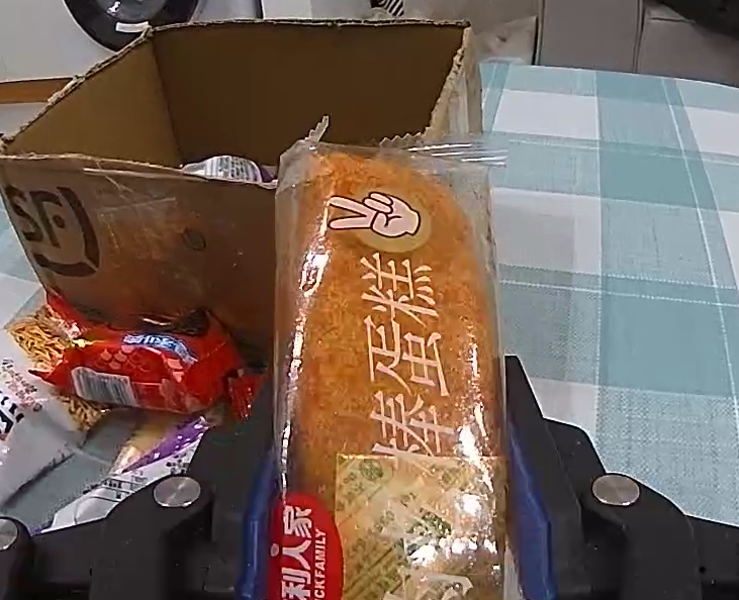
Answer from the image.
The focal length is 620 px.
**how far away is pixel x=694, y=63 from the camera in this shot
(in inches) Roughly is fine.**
Approximately 43 inches

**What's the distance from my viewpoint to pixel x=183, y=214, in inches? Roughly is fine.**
Approximately 9 inches

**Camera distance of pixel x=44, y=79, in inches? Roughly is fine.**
Approximately 80 inches

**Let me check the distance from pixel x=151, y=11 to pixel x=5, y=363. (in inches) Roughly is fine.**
Approximately 63 inches

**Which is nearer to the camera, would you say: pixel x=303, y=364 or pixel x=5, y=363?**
Pixel x=303, y=364

